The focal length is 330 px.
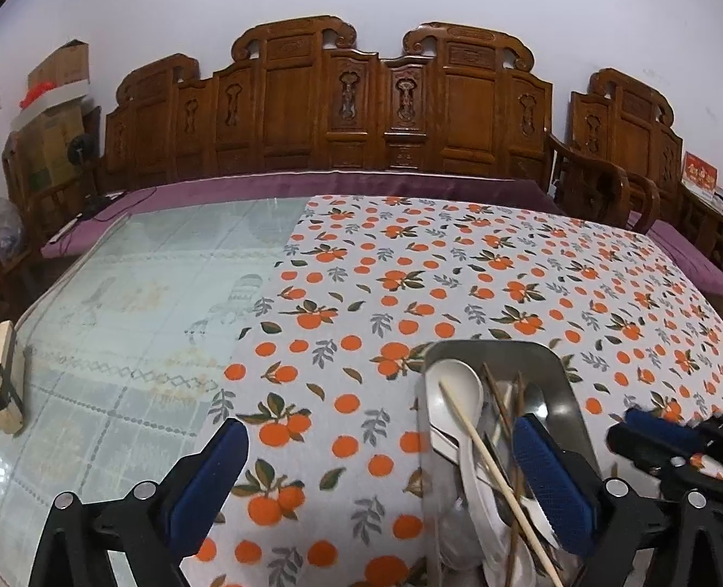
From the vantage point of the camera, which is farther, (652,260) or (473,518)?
(652,260)

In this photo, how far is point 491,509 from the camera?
178 millimetres

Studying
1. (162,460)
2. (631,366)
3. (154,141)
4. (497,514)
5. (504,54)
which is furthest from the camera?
(154,141)

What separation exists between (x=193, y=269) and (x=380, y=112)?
39.27 inches

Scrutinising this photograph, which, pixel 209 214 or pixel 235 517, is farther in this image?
pixel 209 214

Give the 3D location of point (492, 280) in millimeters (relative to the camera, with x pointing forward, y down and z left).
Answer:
(424, -20, -176)

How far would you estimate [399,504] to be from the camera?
0.202m

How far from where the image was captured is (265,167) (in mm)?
1258

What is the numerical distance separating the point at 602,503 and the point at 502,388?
23.8 centimetres

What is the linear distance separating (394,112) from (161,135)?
105.6 cm

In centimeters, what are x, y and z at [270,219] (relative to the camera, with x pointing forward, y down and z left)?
(59.0, -13.8, 16.7)

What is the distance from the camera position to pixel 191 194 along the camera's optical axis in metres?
1.115

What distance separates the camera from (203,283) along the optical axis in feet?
1.433

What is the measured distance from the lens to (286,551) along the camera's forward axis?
0.172m

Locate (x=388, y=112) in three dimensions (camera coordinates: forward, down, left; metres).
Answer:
(1.140, -0.701, -0.092)

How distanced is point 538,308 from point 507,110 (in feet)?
3.544

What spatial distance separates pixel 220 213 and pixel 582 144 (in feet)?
4.511

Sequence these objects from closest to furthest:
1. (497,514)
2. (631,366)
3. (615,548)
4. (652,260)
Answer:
(615,548) → (497,514) → (631,366) → (652,260)

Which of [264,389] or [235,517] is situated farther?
[264,389]

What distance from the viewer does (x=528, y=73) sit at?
995 mm

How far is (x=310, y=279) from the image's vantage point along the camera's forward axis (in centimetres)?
42.6

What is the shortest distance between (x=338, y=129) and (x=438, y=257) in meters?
0.944

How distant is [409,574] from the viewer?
0.520ft
